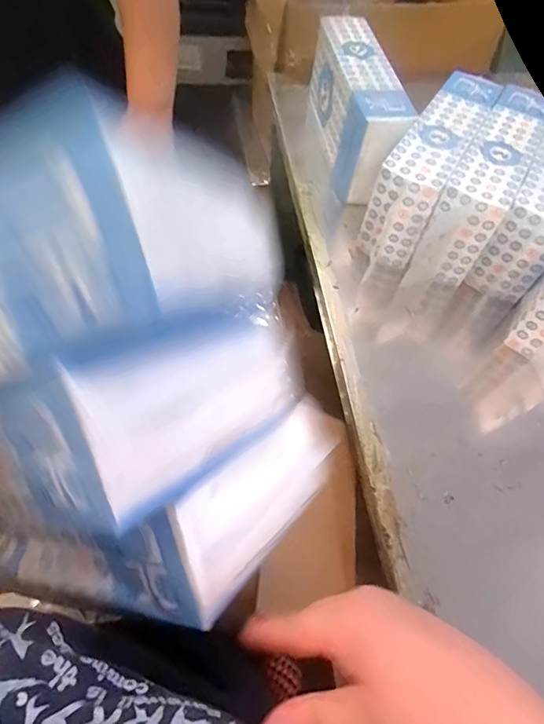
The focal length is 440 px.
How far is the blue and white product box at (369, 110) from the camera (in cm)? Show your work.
Edge pixels: (322, 19), (376, 178)
Real size ≈ 30.2 cm
Size in pixels = √((376 - 322)² + (178 - 19)²) = 168 px
Depth = focal length · real size / size in pixels = 440 · 30.2 / 168 = 79.1 cm
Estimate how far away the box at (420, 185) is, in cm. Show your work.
Edge pixels: (471, 75), (369, 264)
Real size ≈ 35.1 cm
Size in pixels = √((471 - 369)² + (264 - 75)²) = 215 px
Depth = focal length · real size / size in pixels = 440 · 35.1 / 215 = 71.8 cm
